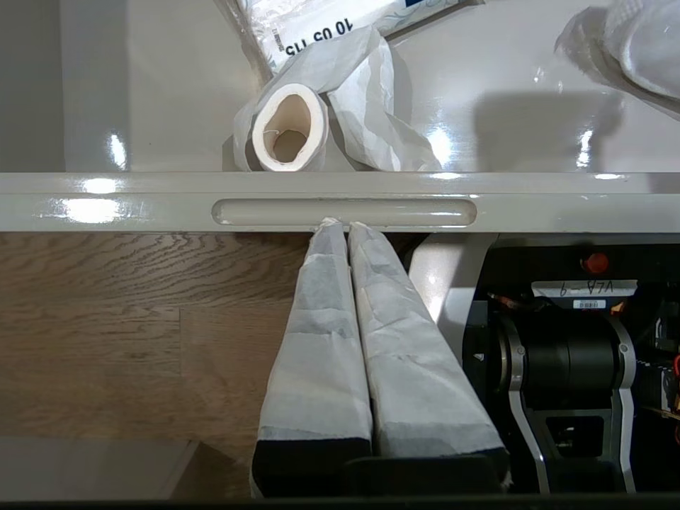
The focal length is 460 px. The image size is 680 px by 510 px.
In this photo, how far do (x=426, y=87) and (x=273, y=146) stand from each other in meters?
0.174

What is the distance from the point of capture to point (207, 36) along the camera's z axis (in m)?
0.406

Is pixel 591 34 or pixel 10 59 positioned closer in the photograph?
pixel 10 59

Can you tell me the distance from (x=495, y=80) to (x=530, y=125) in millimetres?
53

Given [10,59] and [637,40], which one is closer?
[10,59]

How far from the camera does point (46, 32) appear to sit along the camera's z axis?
0.381 meters

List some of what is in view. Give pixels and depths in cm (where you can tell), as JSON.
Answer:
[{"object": "wooden floor", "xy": [27, 319]}, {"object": "slot handle", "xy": [275, 212], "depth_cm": 22.1}]

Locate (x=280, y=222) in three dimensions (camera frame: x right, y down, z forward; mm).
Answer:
(-29, -16, 221)

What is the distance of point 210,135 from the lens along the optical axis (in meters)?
0.413

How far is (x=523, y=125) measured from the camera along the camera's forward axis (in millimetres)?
434

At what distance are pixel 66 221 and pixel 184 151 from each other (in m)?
0.215

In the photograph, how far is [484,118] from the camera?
0.432m

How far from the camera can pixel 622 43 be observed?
0.431 metres

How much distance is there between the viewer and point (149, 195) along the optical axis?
0.705 feet

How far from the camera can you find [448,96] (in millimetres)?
429

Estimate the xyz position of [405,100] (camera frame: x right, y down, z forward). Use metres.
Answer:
(0.059, -0.142, 0.427)

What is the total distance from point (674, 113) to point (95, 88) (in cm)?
53.1
